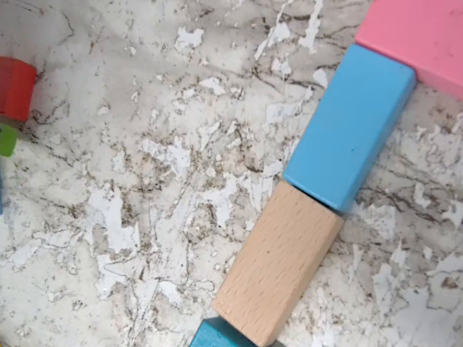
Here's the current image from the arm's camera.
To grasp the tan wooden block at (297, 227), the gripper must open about 3.1 cm.
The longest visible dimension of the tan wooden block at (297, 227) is 5.9 cm.
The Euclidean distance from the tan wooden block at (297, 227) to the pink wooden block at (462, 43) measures 8.7 cm.
